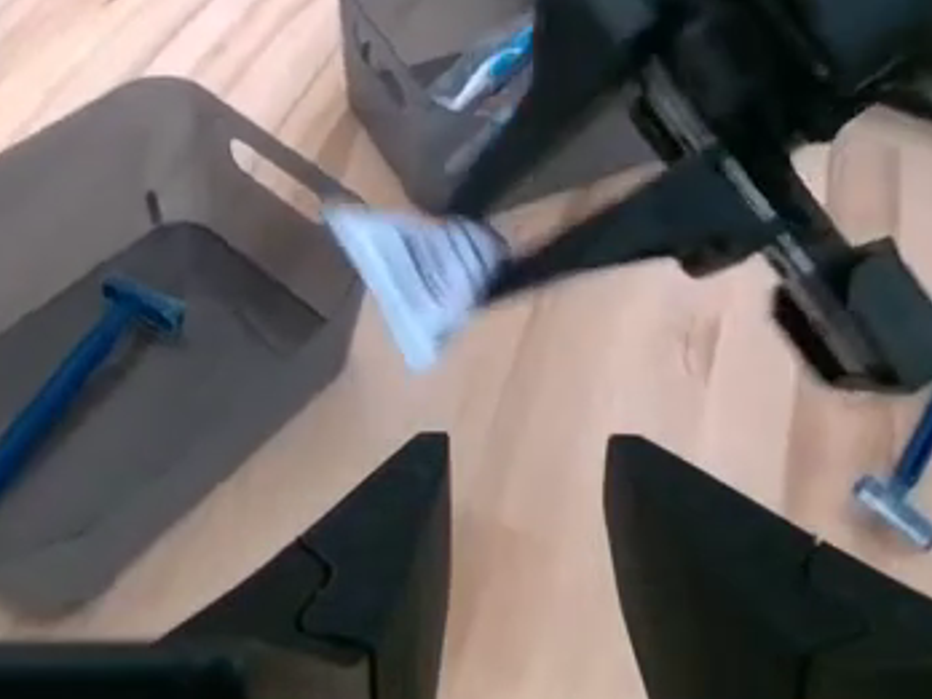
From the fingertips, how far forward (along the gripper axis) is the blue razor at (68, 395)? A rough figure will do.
22 centimeters ahead.
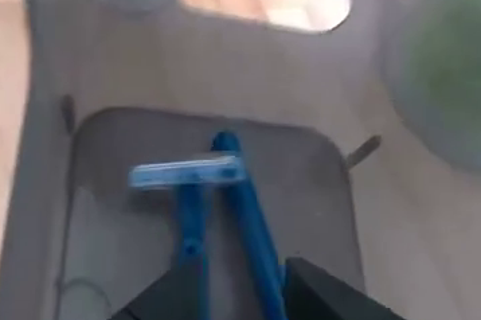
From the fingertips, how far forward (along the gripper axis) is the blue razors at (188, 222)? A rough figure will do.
5 centimeters ahead.
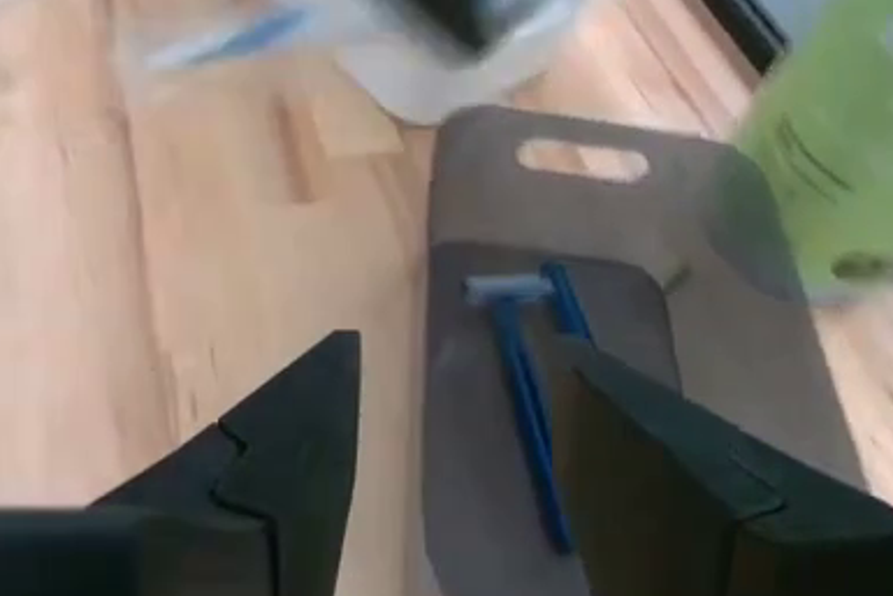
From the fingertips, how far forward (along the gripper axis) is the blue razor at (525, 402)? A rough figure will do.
17 centimeters ahead.
